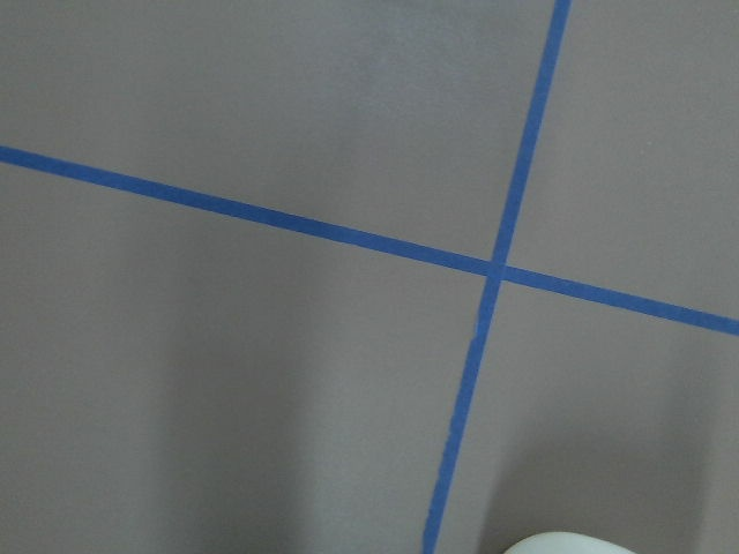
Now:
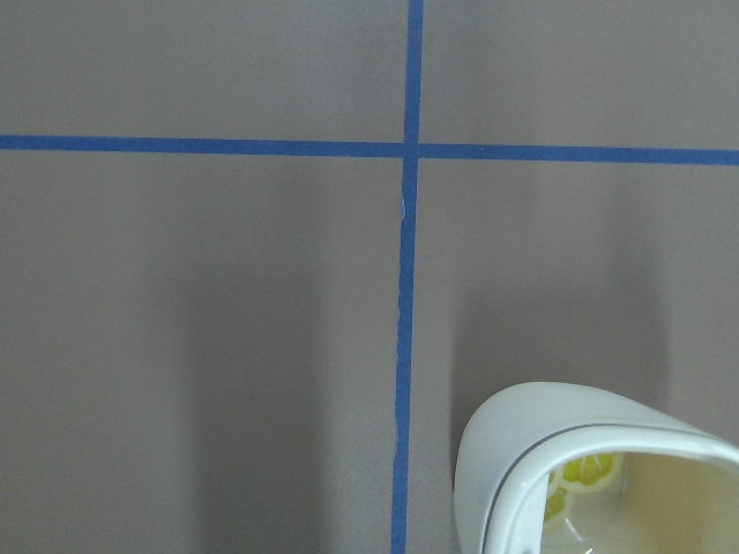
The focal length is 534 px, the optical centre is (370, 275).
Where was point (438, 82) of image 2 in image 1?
[538, 207]
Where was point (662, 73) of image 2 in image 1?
out of view
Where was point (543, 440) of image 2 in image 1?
out of view
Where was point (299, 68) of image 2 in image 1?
[400, 161]
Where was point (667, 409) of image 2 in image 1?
out of view
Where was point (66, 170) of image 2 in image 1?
[128, 212]
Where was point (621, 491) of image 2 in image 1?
out of view
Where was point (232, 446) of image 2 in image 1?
[248, 537]
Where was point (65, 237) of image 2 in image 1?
[112, 283]
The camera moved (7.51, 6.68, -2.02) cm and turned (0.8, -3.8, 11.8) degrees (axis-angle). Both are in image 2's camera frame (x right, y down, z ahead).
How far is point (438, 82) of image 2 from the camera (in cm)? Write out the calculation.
Same point in image 1: (538, 207)
Lens distortion: small
Corrected for the turn = (538, 207) rotated by (-0.8, 3.8, -11.8) degrees = (560, 176)
Disparity in x = 560 − 438 = 122 px
Pixels from centre = 560 − 370 = 190 px
Depth = (focal length × move right − pixels from centre × move ahead) ÷ disparity = (534 × 7.51 − 190 × (-2.02)) ÷ 122 = (4010.34 − (-383.8)) ÷ 122 = 4394.14 ÷ 122 = 36.0 cm
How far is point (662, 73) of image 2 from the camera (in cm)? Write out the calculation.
Same point in image 1: out of view, so can't triangulate
Estimated depth ≈ 35.5 cm
